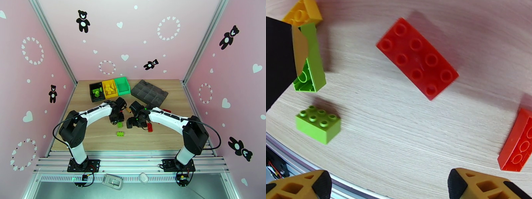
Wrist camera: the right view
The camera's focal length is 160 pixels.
**Can you tell how far the red lego at x=416, y=59 is from the camera?
Options: 17.8 centimeters | 11.8 centimeters | 41.0 centimeters | 27.0 centimeters**
11.8 centimeters

**To grasp the red lego at x=416, y=59, what opening width is needed?
Options: 3.0 centimeters | 5.5 centimeters | 18.3 centimeters | 10.0 centimeters**
3.0 centimeters

